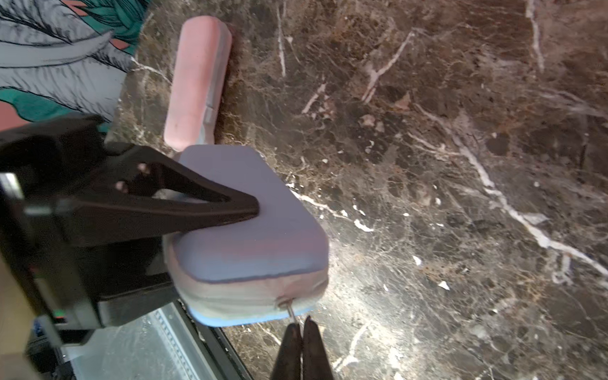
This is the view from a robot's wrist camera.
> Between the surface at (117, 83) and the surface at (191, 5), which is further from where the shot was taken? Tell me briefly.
the surface at (117, 83)
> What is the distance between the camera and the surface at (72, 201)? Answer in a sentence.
I'd estimate 3.5 inches.
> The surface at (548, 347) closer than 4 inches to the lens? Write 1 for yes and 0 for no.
0
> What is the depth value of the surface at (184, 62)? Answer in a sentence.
It's about 13.0 inches away.
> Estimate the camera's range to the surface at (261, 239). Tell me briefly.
Depth: 4.5 inches.
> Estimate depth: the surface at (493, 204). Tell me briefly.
8.0 inches, roughly.
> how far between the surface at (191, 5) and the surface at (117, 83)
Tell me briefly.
Roughly 10.8 inches.
